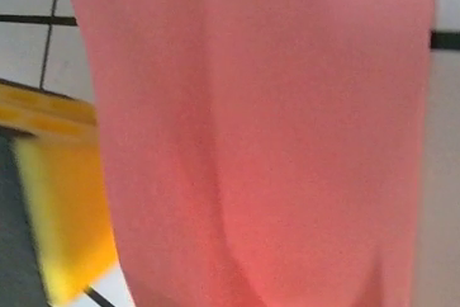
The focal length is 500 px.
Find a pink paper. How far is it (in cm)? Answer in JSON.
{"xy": [261, 66], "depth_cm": 12.5}
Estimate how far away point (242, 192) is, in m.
0.126
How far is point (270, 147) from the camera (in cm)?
12.2
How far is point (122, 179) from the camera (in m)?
0.101
